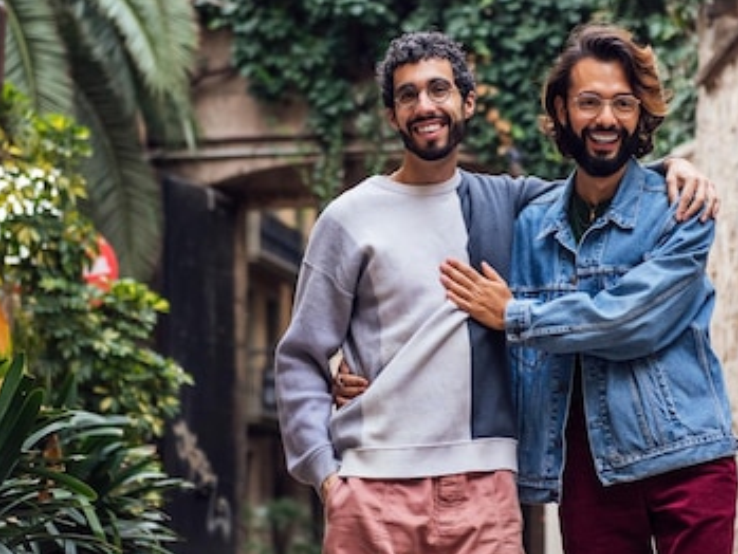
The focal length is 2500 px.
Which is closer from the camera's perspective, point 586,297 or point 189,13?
point 586,297

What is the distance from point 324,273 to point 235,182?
15444 mm

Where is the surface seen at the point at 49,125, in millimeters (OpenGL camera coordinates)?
(-1773, 840, -13894)

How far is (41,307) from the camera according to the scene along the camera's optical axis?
45.8 ft

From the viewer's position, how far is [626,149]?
5.15 metres

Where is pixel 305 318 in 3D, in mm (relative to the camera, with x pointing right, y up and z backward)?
(-130, -85, -5144)

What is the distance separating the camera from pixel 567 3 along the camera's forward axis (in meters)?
19.1

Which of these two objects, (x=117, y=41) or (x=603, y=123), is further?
(x=117, y=41)

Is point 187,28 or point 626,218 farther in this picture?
point 187,28

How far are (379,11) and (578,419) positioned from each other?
14.5 m

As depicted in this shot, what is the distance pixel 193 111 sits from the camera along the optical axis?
20.3 meters

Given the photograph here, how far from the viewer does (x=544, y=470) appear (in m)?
5.03

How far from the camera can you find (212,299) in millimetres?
19949

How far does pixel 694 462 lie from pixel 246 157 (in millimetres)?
15357

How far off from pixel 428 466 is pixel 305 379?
1.16ft

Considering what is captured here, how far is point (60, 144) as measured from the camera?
46.7ft

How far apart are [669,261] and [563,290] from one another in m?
0.25

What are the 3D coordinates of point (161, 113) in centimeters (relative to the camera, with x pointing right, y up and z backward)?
(-167, 132, -2014)

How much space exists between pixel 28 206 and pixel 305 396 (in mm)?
8416

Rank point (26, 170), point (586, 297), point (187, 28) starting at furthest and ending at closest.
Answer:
point (187, 28) → point (26, 170) → point (586, 297)

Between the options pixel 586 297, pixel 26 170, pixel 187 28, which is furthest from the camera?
pixel 187 28

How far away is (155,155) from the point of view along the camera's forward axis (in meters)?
20.3

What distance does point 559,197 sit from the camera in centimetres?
525
